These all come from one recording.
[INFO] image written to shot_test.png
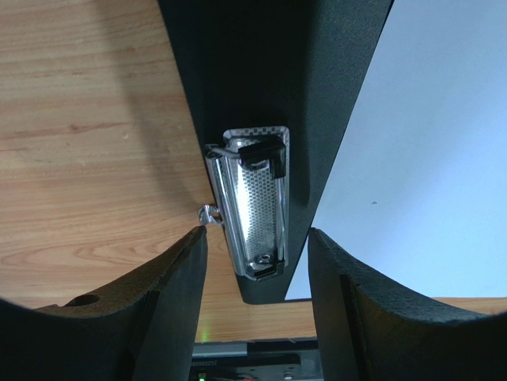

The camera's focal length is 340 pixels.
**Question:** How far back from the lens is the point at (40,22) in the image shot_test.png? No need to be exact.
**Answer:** 89 mm.

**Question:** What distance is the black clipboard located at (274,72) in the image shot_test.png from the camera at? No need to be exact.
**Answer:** 100 mm.

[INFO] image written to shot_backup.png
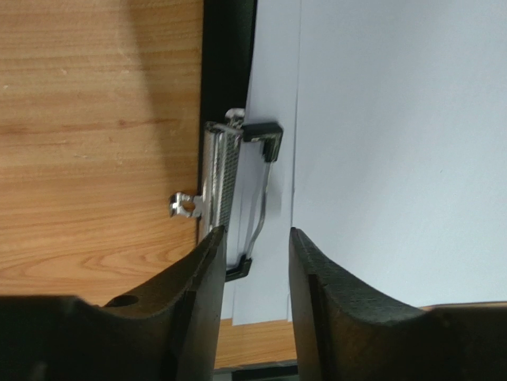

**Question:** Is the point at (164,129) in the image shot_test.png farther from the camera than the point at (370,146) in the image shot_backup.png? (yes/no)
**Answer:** No.

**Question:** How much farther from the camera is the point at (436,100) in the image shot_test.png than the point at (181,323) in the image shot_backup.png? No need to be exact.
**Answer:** 40 mm.

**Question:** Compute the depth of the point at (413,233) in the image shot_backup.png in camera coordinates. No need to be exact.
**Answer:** 193 mm.

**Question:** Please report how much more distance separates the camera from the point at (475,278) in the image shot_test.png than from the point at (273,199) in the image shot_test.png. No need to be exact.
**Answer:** 84 mm.

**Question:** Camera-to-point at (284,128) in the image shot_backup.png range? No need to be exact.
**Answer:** 137 mm.

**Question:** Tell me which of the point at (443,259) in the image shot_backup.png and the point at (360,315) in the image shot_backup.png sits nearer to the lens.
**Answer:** The point at (360,315) in the image shot_backup.png.

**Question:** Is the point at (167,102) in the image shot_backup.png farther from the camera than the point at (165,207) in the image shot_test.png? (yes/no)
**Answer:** No.

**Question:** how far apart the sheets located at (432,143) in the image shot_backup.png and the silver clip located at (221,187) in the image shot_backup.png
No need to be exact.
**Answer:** 96 mm.

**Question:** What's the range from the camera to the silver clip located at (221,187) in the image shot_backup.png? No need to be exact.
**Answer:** 145 mm.

